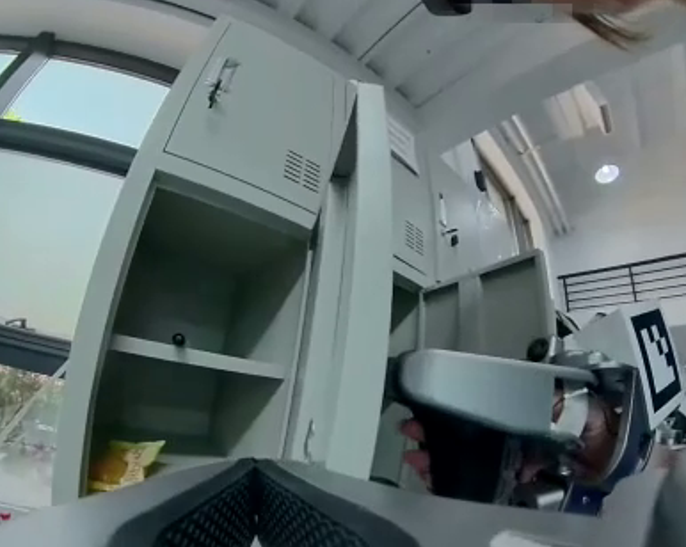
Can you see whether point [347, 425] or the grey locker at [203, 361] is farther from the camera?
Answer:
The grey locker at [203, 361].
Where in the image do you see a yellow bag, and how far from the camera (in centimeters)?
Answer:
[119, 464], 21.2 cm
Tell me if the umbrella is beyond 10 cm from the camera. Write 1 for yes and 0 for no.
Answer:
I can't spot any umbrella.
